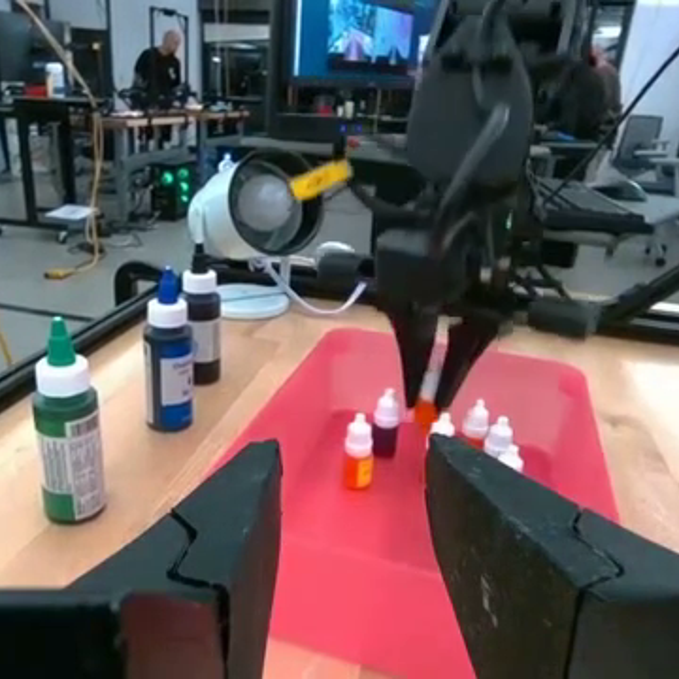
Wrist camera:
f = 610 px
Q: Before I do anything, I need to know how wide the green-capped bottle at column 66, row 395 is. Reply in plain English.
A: Maybe 32 mm.
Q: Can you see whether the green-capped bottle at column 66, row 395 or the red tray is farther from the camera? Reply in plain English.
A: It's the green-capped bottle.
